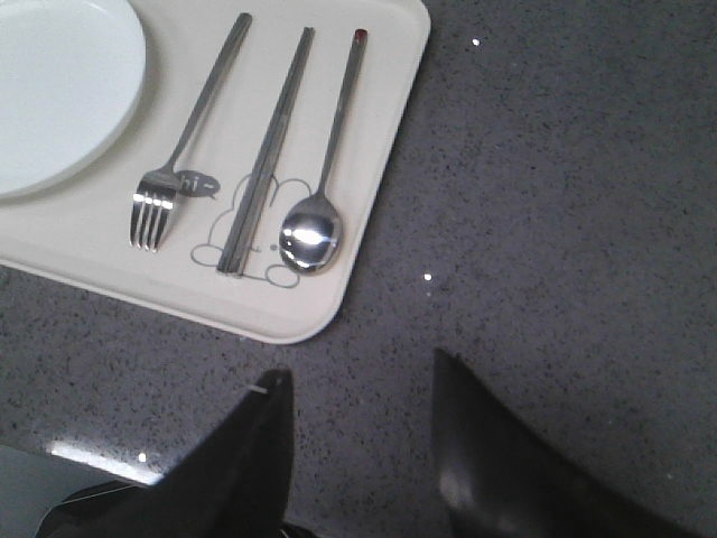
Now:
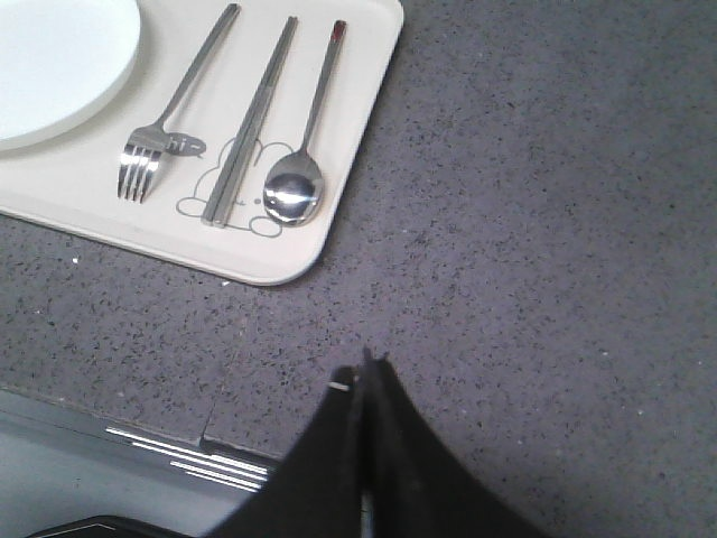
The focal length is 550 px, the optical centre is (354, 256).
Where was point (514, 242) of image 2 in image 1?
[545, 289]
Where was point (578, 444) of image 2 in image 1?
hidden
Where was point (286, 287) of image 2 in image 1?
[304, 343]
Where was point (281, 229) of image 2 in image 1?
[299, 278]
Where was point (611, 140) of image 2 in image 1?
[655, 166]
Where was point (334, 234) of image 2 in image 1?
[353, 282]
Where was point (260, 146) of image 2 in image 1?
[276, 183]
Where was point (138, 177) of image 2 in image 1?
[150, 224]
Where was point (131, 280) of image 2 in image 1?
[148, 337]
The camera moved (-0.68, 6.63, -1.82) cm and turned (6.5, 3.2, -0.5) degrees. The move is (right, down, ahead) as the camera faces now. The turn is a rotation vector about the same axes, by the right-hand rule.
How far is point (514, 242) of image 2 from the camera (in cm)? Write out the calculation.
Same point in image 1: (545, 289)
Lens distortion: small
With the camera's turn undone = (545, 289) rotated by (-6.5, -3.2, 0.5) degrees = (513, 353)
Shift in y = 353 - 242 = 111 px
Pixels from centre = 353 - 256 = 97 px
Depth = (focal length × move down - pixels from centre × move ahead) / shift = (550 × 6.63 - 97 × (-1.82)) / 111 = (3646.5 - (-176.54)) / 111 = 3823.04 / 111 = 34.4 cm
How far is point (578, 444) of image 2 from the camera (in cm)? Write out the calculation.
Same point in image 1: hidden, so can't triangulate
Depth by eye ≈ 29.0 cm
